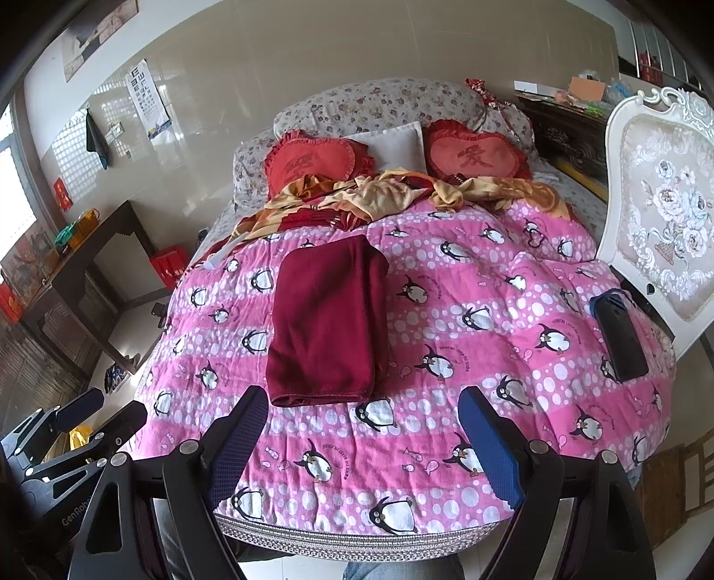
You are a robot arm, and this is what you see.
How far away does point x=215, y=250 sit from the point where this was shot (mm)? Digits only.
678
For this image, is point x=219, y=281 less than 280 mm away from the camera? Write 1 for yes and 0 for no.
0
Kindly provide the distance between point x=185, y=453 and point x=219, y=281. I need it in mm. Digits only.
574
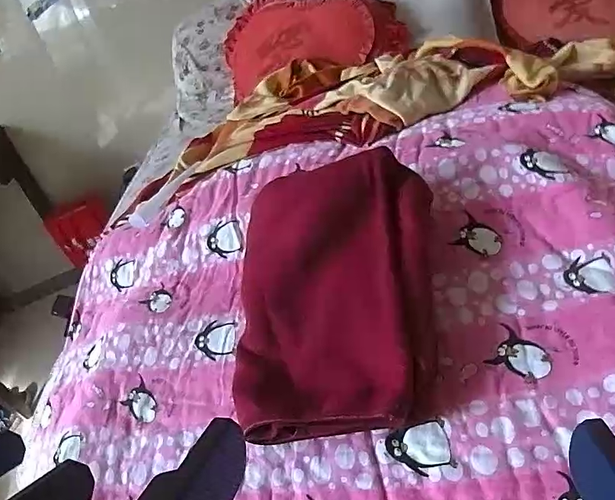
How far away does point x=427, y=11 sit from the point where this was shot (mm)? Digits only.
868
For this image, is point x=321, y=350 less than 300 mm away from the camera? Write 1 for yes and 0 for no.
0
Kindly provide the distance between point x=401, y=357 and point x=335, y=414. I need it in mm. Digits only.
68
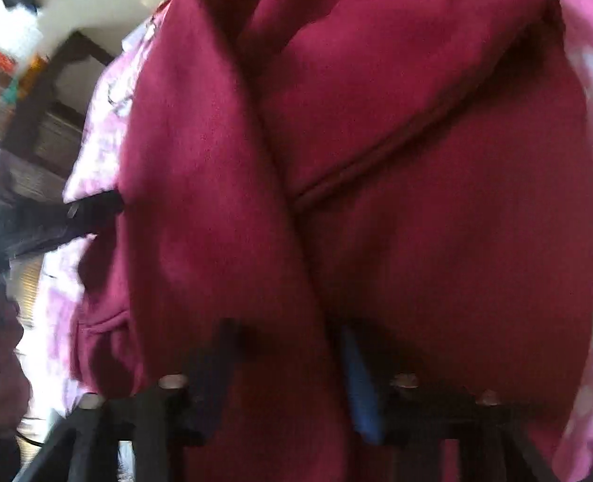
How far away does point x=357, y=32 sit from the point where this was shot (mm)? Digits only.
139
For this image, is point x=452, y=248 less than 200 mm away from the camera? Write 1 for yes and 0 for no.
1
Kindly provide the distance between point x=406, y=239 and point x=462, y=349. I need it in mm. Digits only.
47
